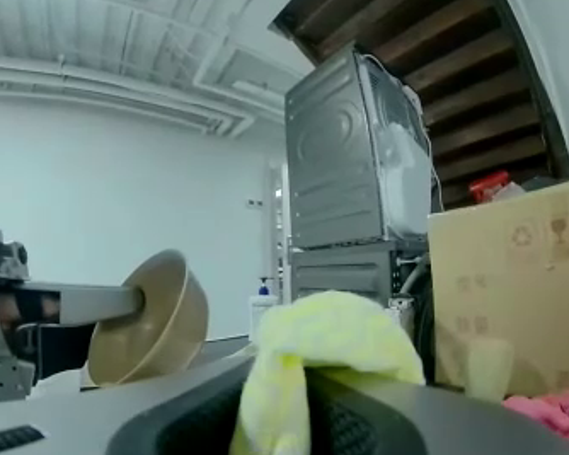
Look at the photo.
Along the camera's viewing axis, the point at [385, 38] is one hundred forty-two centimetres out.
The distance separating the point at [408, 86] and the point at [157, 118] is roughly two hundred eighteen centimetres.
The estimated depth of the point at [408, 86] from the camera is one hundred sixteen centimetres.
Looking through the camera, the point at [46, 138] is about one hundred sixty-one centimetres away.
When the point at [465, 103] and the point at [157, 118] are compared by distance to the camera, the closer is the point at [465, 103].
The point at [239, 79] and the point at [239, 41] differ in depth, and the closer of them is the point at [239, 41].
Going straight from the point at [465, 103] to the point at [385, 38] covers sixty-eight centimetres.
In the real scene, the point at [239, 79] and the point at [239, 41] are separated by fifty-one centimetres, point to point.
